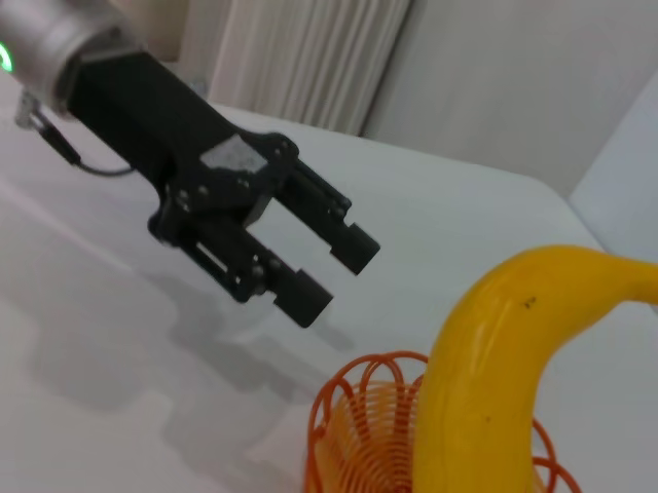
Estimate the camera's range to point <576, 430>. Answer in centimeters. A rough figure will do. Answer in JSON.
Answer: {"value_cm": 37}
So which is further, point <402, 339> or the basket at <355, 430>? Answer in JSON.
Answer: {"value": "point <402, 339>"}
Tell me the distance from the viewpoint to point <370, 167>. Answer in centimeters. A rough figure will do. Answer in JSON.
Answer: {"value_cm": 56}
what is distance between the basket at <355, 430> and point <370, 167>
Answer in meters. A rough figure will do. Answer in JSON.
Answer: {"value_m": 0.32}
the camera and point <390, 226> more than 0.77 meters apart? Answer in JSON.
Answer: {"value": false}
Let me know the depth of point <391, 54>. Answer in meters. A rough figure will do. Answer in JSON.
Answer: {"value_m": 1.75}
